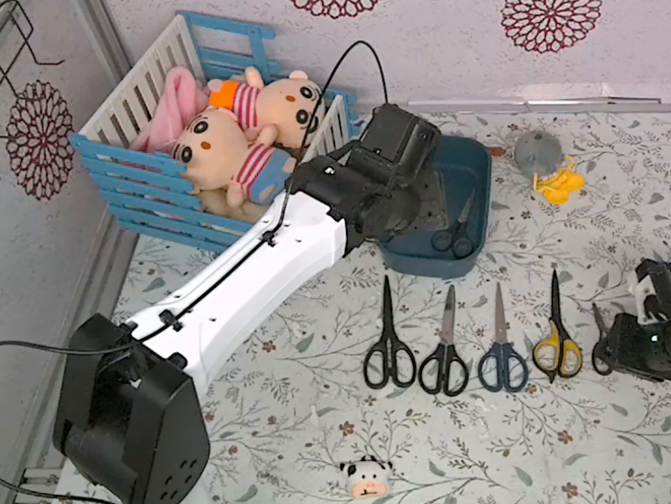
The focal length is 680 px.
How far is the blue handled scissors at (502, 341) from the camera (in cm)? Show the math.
Actual span ≈ 13.6 cm
Endpoints: (502, 294), (502, 388)
Span in pixels = 388 - 294 = 94 px
Depth = focal length * actual span / span in pixels = 680 * 13.6 / 94 = 98.4 cm
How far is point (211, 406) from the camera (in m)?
0.897
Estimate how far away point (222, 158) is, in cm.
97.0
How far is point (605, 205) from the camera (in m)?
1.107
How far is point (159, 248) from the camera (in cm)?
105.5
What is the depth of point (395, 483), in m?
0.835
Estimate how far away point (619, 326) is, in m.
0.837
